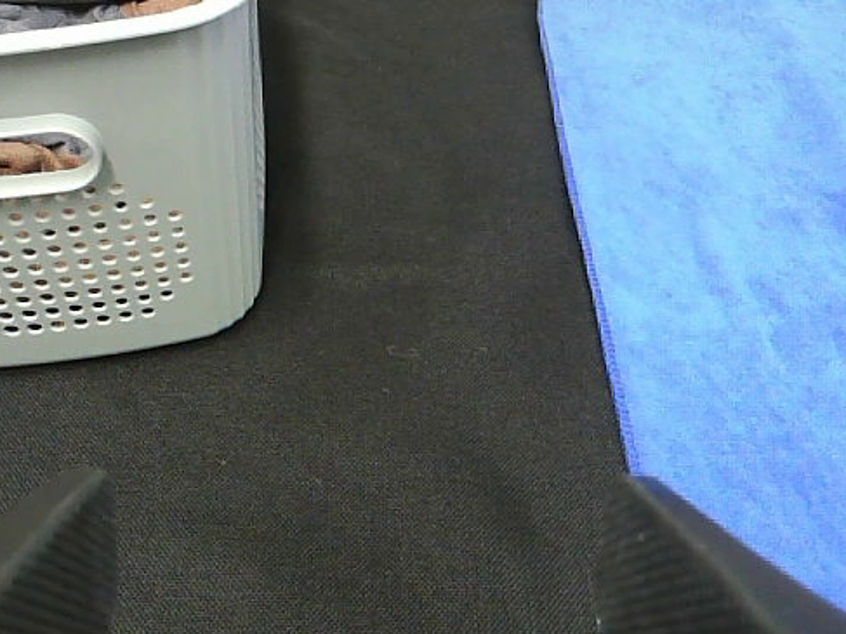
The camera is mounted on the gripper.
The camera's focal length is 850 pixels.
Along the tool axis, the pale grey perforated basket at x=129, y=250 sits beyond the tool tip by 26 cm.
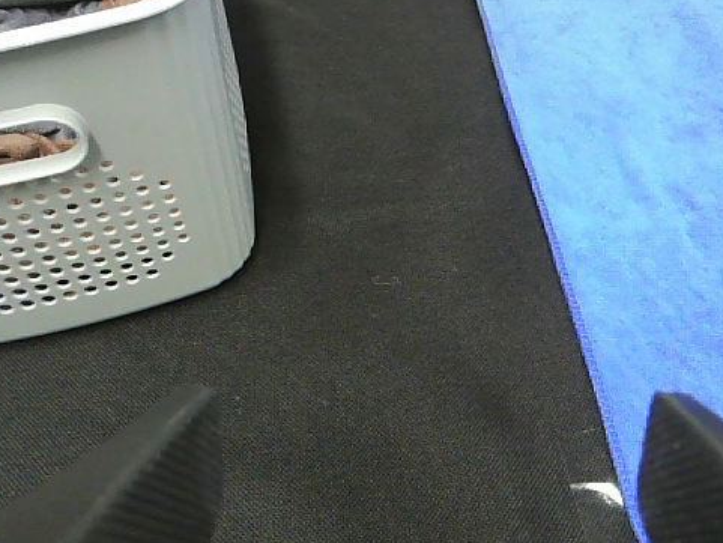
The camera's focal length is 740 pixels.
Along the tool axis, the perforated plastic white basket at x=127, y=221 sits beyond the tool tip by 25 cm.
